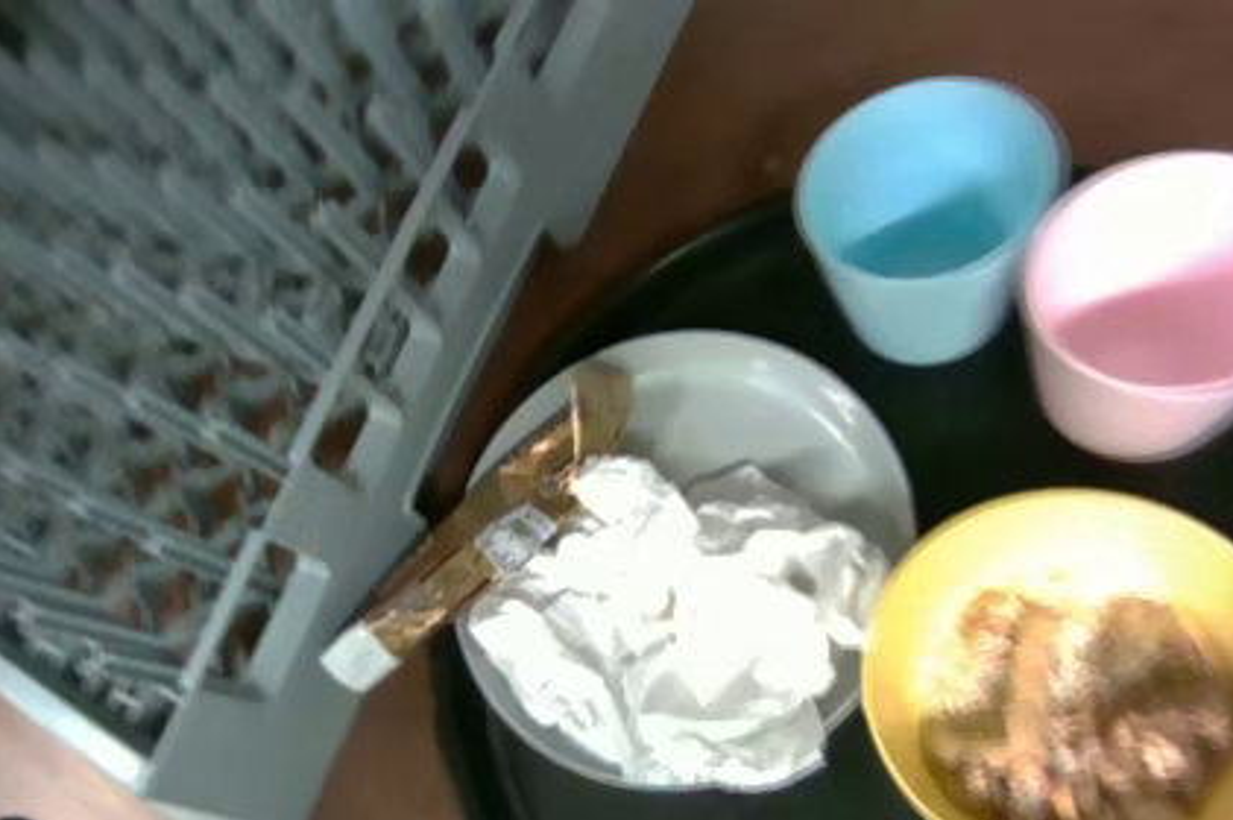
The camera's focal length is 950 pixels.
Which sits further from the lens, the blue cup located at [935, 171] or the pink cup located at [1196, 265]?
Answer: blue cup
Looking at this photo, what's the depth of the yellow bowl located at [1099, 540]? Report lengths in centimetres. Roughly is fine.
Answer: 30
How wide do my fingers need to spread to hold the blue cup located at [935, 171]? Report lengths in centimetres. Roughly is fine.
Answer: 8
